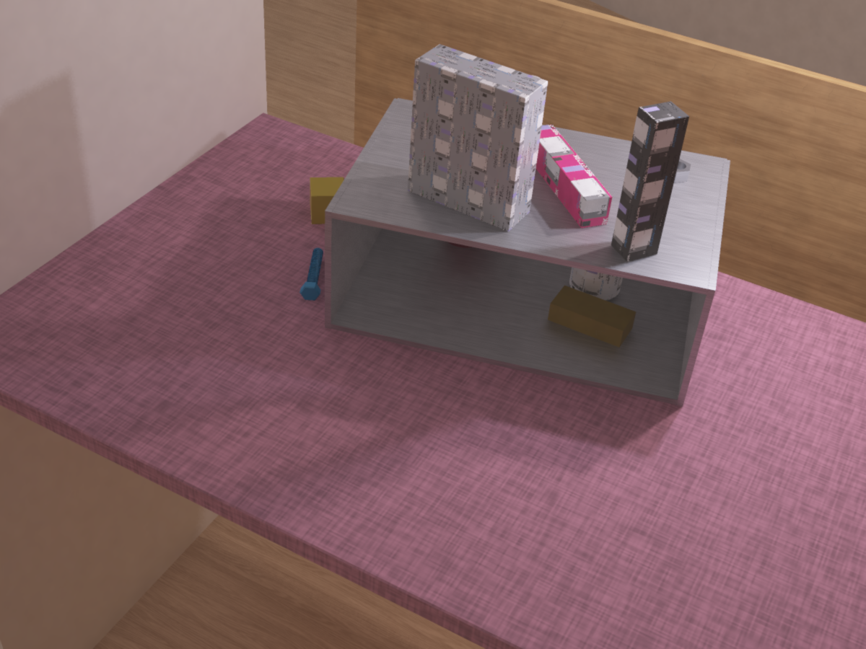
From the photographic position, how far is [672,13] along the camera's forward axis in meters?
4.300

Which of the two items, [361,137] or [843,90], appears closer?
[843,90]

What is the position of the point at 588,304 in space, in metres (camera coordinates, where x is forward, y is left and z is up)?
(1.567, -0.215, 0.027)

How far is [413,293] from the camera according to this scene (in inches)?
63.36

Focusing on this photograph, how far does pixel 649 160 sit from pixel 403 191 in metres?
0.339

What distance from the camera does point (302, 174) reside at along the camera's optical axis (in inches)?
72.71

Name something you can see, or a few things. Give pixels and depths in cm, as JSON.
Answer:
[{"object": "box", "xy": [475, 135], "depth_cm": 137.0}]

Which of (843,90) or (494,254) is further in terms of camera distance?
(843,90)

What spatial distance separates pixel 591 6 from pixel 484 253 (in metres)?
3.112

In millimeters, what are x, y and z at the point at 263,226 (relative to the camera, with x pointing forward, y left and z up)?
(1728, 258, 149)

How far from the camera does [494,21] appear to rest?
2.062 m

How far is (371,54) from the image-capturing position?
223.9 cm

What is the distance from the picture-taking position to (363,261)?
1656 mm

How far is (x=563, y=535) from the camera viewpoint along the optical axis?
129.6 centimetres

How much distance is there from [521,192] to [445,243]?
319mm

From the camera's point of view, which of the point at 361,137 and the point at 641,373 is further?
the point at 361,137

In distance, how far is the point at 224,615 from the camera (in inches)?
86.90

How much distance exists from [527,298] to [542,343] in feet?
0.322
